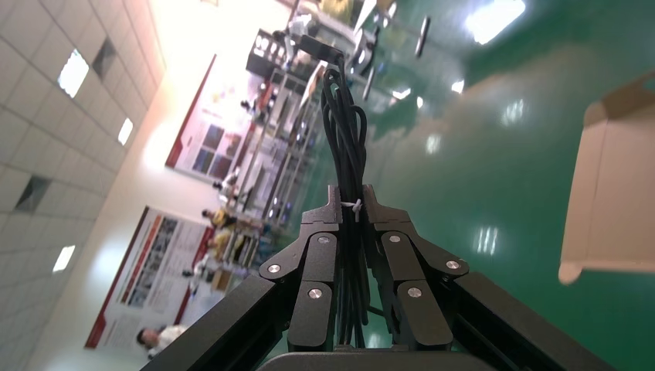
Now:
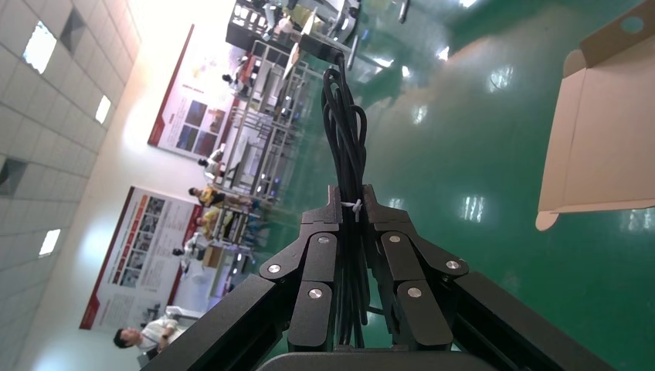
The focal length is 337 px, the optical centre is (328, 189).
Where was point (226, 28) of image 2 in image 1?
[247, 58]
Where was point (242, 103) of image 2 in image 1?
[259, 128]
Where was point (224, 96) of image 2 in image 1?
[241, 120]
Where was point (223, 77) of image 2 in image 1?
[241, 103]
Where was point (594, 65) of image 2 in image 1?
[615, 118]
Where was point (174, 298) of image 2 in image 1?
[180, 320]
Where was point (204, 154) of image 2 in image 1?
[219, 176]
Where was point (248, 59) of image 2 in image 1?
[266, 87]
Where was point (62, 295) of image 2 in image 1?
[71, 312]
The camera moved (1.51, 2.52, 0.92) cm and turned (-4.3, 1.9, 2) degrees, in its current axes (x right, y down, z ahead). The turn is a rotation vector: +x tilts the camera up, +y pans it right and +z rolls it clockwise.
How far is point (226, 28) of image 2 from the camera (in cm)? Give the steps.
Same point in image 1: (247, 58)
Lens distortion: small
Corrected for the turn = (247, 58) rotated by (4.3, -1.9, -2) degrees = (227, 30)
Shift in y = 30 - 28 = 2 px, too small to triangulate
Depth by eye ≈ 527.3 cm
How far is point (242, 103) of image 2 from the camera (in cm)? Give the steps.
Same point in image 1: (259, 128)
Lens distortion: small
Corrected for the turn = (259, 128) rotated by (4.3, -1.9, -2) degrees = (243, 104)
Shift in x = 243 - 242 = 1 px, too small to triangulate
Depth by eye ≈ 536.1 cm
